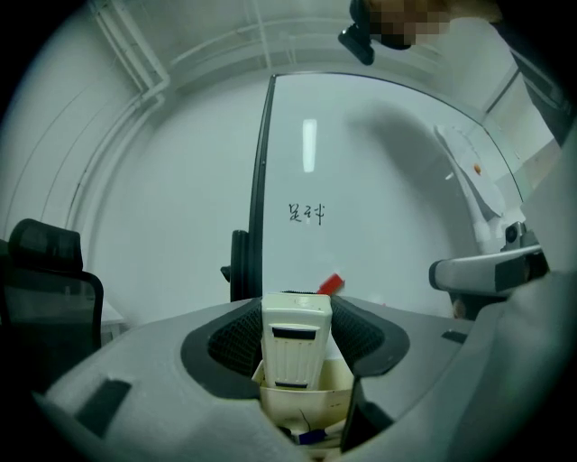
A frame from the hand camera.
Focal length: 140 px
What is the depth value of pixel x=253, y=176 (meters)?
0.195

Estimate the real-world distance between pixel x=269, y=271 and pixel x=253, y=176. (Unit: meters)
0.139

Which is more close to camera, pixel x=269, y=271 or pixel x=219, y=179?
pixel x=269, y=271

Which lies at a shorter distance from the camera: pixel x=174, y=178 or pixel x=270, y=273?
pixel x=270, y=273

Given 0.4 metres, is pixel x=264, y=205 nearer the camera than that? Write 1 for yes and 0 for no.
1

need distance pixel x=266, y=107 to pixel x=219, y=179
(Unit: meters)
0.206

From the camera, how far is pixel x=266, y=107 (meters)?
0.245

